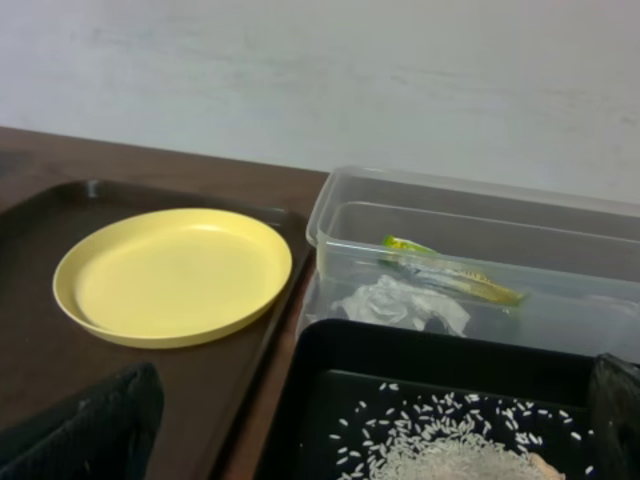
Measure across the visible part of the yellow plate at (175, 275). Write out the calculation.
True size ≈ 18.0 cm
Opposite edges: (54, 278), (287, 278)
Size in pixels = 287 - 54 = 233 px
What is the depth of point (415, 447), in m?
0.266
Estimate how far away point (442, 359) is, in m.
0.297
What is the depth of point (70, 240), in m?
0.410
